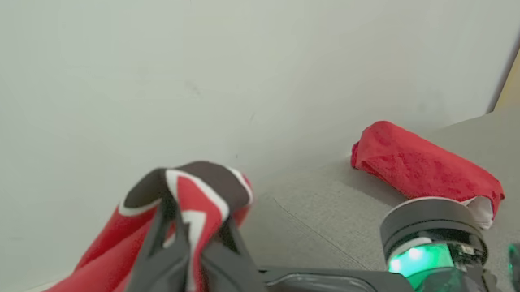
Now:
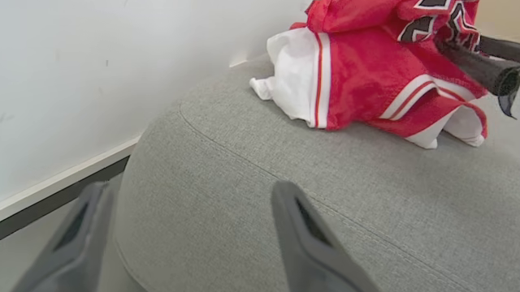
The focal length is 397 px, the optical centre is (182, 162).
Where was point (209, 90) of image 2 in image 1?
[293, 181]
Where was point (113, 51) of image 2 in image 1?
[241, 150]
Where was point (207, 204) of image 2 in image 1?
[281, 253]
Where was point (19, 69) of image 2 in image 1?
[179, 162]
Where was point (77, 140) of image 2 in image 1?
hidden
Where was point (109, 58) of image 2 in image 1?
[238, 155]
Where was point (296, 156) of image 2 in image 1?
[339, 226]
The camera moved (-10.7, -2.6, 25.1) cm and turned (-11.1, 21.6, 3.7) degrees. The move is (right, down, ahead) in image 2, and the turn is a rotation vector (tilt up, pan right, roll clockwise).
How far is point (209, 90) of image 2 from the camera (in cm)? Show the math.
Match in image 1: (293, 181)
Lens distortion: small
Without the rotation = (293, 181) rotated by (11.1, -21.6, -3.7) degrees = (139, 101)
Shift in x = 139 - 209 = -70 px
Pixels from centre = 139 - 182 = -43 px
Depth = (focal length * move right - pixels from centre * move ahead) / shift = (397 * (-10.7) - (-43) * 25.1) / (-70) = (-4247.9 - (-1079.3)) / (-70) = -3168.6 / (-70) = 45.3 cm
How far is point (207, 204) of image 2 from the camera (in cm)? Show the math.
Match in image 1: (281, 253)
Lens distortion: small
Without the rotation = (281, 253) rotated by (11.1, -21.6, -3.7) degrees = (131, 171)
Shift in x = 131 - 207 = -76 px
Pixels from centre = 131 - 182 = -51 px
Depth = (focal length * move right - pixels from centre * move ahead) / shift = (397 * (-10.7) - (-51) * 25.1) / (-76) = (-4247.9 - (-1280.1)) / (-76) = -2967.8 / (-76) = 39.1 cm
